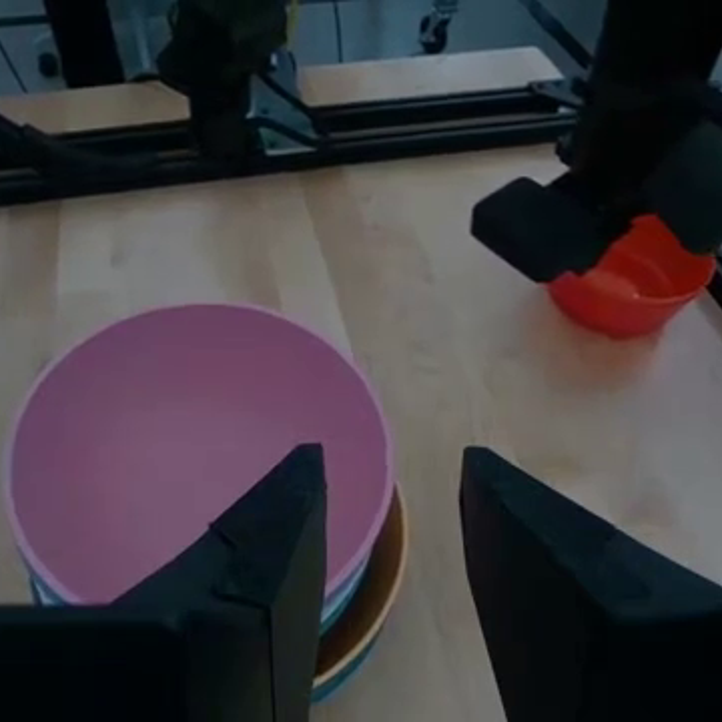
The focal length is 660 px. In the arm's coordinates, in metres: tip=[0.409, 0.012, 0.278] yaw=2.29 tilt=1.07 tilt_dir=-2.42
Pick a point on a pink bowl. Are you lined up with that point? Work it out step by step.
Pink bowl: at (201, 442)
Spot straight below the gripper: below the image
Gap right in the image ≈ -0.071 m
Gap up in the image ≈ 0.122 m
Image right, in the arm's axes = (cos(yaw), sin(yaw)) = (cos(2.29), sin(2.29)) = (-0.659, 0.752)
Image up, in the arm's axes = (-sin(yaw), cos(yaw)) = (-0.752, -0.659)
Move = gap right × image right + gap up × image up = -0.071 × (-0.659, 0.752) + 0.122 × (-0.752, -0.659) = (-0.045, -0.134) m
New position = tip + move = (0.409, 0.012) + (-0.045, -0.134) = (0.364, -0.122) m
Length of the move = √((-0.045)² + (-0.134)²) = 0.141 m
Lined up (within 0.02 m)? 0.141 ≥ 0.02, so no
